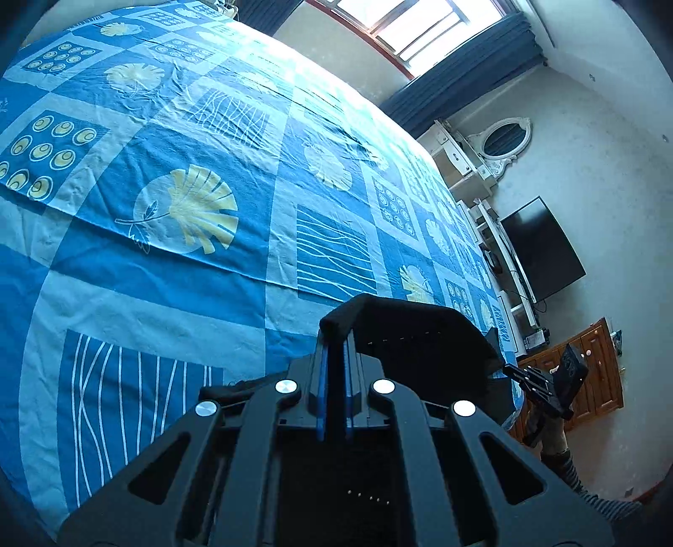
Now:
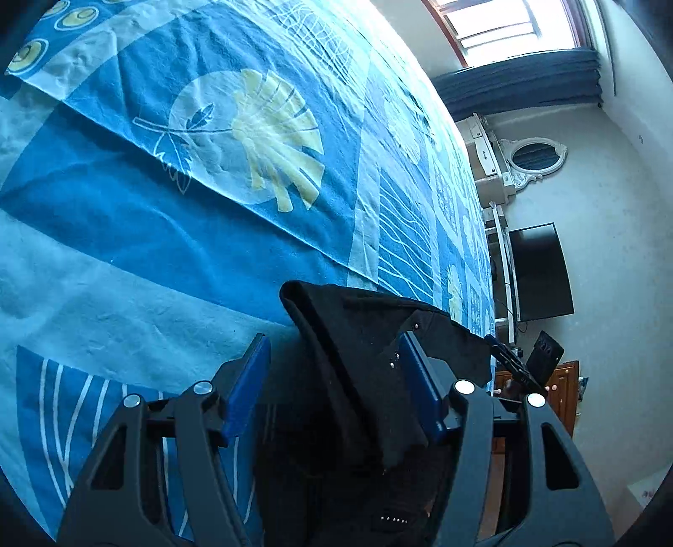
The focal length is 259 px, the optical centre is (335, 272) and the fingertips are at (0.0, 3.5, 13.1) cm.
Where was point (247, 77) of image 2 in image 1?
[175, 176]
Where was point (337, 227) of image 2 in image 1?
[253, 255]
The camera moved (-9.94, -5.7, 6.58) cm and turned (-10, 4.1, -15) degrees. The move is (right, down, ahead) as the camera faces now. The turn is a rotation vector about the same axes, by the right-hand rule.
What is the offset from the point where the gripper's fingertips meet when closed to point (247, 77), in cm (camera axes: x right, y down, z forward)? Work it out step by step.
Match in image 1: (175, 176)
Lens distortion: too large to triangulate
Depth ~ 14.4 cm
Right of the camera ~ -6.6 cm
Down from the camera ~ -14.4 cm
From the fingertips = (right, down, depth) - fingertips = (-6.6, -14.4, 14.4) - (0.0, 3.5, 13.1) = (-6.6, -17.9, 1.3) cm
Is that point where the fingertips would close? no
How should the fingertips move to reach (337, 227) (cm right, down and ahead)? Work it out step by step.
Match in image 1: (253, 255)
Lens distortion: small
Corrected for the turn = (253, 255) rotated by (10, -4.1, 15) degrees = (243, 183)
Shift in x = 243 - 337 = -94 px
Pixels from centre = 243 - 335 = -92 px
Depth = (focal length * move right - pixels from centre * move ahead) / shift = (259 * (-9.94) - (-92) * 6.58) / (-94) = (-2574.46 - (-605.36)) / (-94) = -1969.1 / (-94) = 20.9 cm
Right of the camera = (x - centre x) * depth / focal length = (337 - 335) * 20.9 / 259 = 0.2 cm
Down from the camera = (y - centre y) * depth / focal length = (227 - 272) * 20.9 / 259 = -3.6 cm
From the fingertips = (right, down, depth) - fingertips = (0.2, -3.6, 20.9) - (0.0, 3.5, 13.1) = (0.2, -7.1, 7.8) cm
Is that point where the fingertips would close? no
